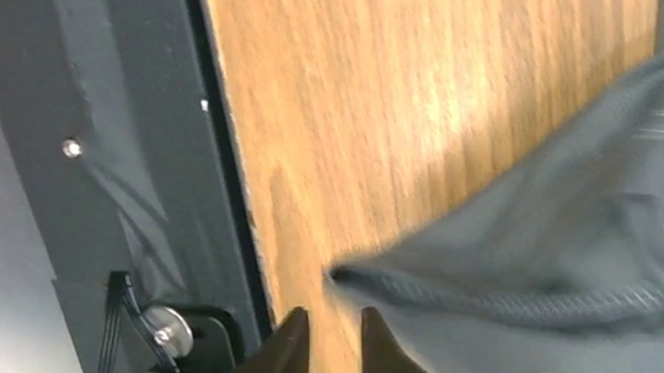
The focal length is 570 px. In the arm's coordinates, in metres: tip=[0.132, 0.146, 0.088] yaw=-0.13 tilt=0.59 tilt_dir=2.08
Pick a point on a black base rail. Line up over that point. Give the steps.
Black base rail: pixel (60, 112)
Where the gripper would land: (416, 217)
Error right in the image ≈ -0.170 m
Error up in the image ≈ 0.030 m
Image right, in the arm's axes = (cos(yaw), sin(yaw)) = (cos(-0.13), sin(-0.13)) = (0.992, -0.130)
Image up, in the arm's axes = (-sin(yaw), cos(yaw)) = (0.130, 0.992)
Move = error right × image right + error up × image up = -0.170 × (0.992, -0.130) + 0.030 × (0.130, 0.992) = (-0.165, 0.052) m
Goal = tip + move = (0.132, 0.146) + (-0.165, 0.052) = (-0.033, 0.198) m
Length of the move = √((-0.165)² + 0.052²) = 0.173 m
Lined up to begin with (within 0.02 m)? 0.173 ≥ 0.02, so no
